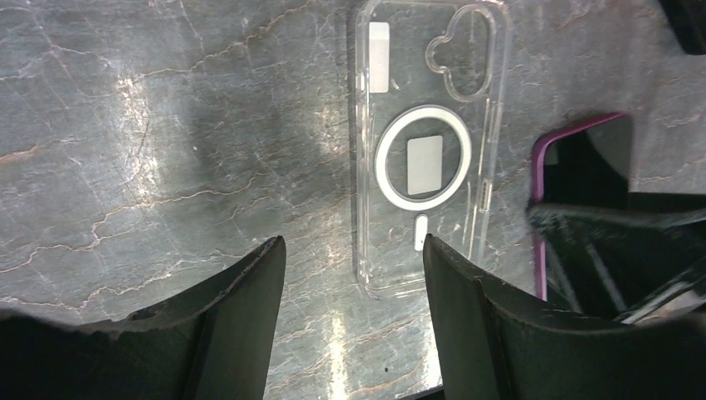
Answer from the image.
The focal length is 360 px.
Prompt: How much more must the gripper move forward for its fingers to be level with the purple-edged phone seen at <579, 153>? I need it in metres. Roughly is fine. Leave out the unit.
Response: 0.08

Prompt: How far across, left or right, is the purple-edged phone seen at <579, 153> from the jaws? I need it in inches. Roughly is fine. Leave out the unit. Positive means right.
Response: 6

